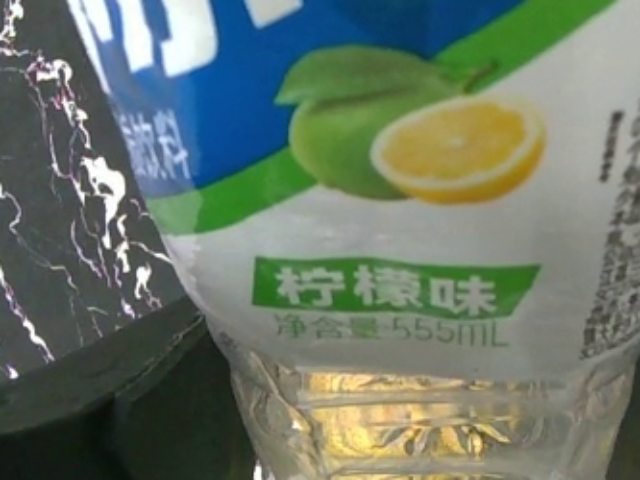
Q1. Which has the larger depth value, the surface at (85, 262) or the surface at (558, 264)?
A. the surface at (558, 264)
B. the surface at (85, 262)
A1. B.

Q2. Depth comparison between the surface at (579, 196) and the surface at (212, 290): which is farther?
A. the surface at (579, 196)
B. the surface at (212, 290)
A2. B.

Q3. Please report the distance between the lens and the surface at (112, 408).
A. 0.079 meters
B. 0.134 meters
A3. A.

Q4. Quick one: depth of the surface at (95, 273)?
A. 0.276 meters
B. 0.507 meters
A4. B.

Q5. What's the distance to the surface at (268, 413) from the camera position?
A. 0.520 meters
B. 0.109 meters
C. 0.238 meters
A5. B.

